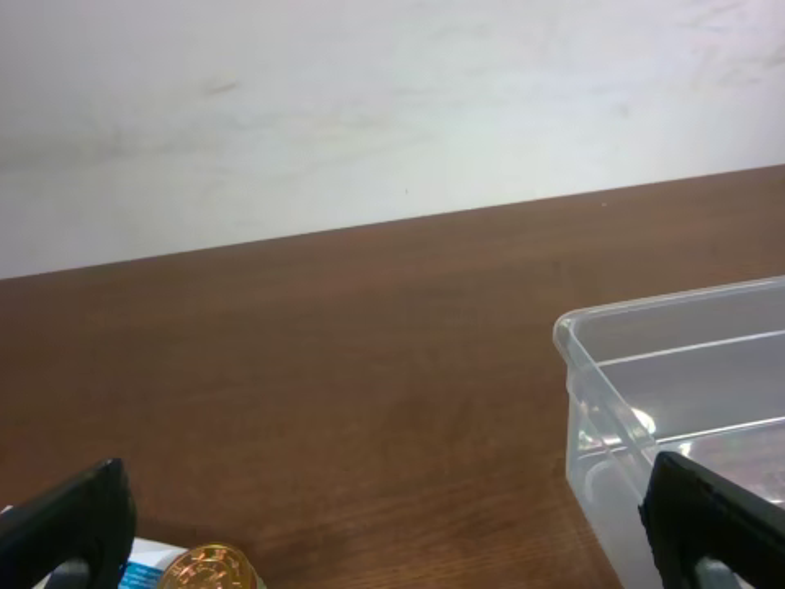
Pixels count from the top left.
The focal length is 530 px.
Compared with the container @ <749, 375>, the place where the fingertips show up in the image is lower.
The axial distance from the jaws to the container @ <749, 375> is 178 millimeters.
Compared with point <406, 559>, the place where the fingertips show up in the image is higher.
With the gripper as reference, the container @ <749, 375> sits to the right.
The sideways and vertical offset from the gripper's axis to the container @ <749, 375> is 201 millimeters right and 100 millimeters down.
